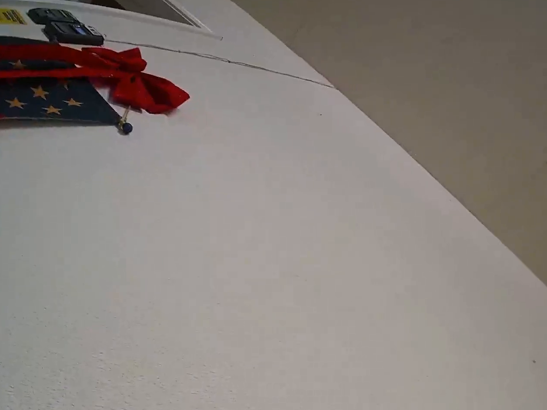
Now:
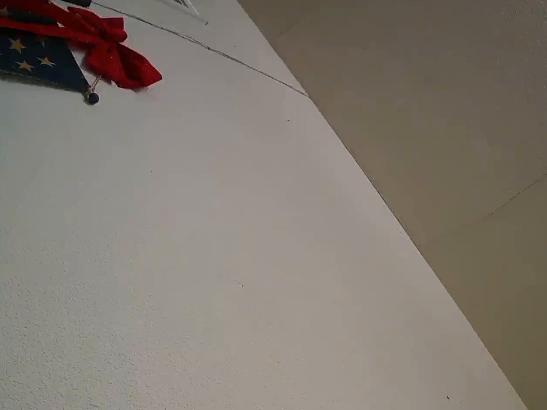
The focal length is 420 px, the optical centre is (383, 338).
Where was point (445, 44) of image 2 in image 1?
[461, 2]
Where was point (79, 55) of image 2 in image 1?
[104, 91]
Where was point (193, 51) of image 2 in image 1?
[214, 66]
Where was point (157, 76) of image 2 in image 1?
[184, 96]
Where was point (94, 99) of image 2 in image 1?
[128, 128]
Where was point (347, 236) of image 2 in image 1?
[400, 215]
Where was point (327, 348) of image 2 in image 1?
[400, 328]
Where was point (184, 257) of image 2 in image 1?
[244, 262]
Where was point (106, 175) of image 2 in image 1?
[154, 197]
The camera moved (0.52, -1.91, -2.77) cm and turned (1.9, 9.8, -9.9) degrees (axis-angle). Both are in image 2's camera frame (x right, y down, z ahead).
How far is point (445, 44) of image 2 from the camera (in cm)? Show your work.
Match in image 1: (461, 2)
Lens distortion: too large to triangulate
Depth ≈ 165.1 cm
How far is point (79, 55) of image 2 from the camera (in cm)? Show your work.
Match in image 1: (104, 91)
Lens distortion: too large to triangulate
Depth ≈ 69.5 cm
